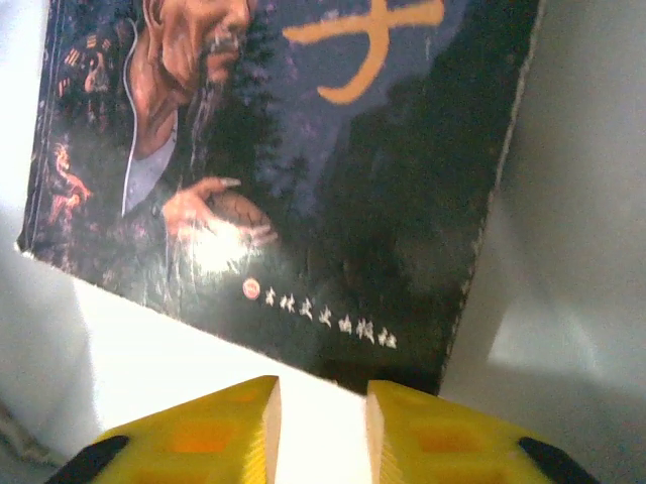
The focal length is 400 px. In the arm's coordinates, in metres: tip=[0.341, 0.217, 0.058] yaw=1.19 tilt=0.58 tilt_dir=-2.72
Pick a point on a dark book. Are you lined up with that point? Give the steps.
Dark book: pixel (303, 171)
Where the gripper would land: (334, 390)
Offset right in the picture ≈ -0.008 m
Offset up in the picture ≈ 0.054 m
Picture right, in the arm's axes = (cos(yaw), sin(yaw)) = (cos(1.19), sin(1.19)) = (0.372, 0.928)
Picture up, in the arm's axes = (-sin(yaw), cos(yaw)) = (-0.928, 0.372)
Move = offset right × picture right + offset up × picture up = -0.008 × (0.372, 0.928) + 0.054 × (-0.928, 0.372) = (-0.053, 0.013) m
Target = tip + move = (0.341, 0.217) + (-0.053, 0.013) = (0.288, 0.230) m
Distance to move = √((-0.053)² + 0.013²) = 0.055 m
Lined up (within 0.02 m)? 0.055 ≥ 0.02, so no
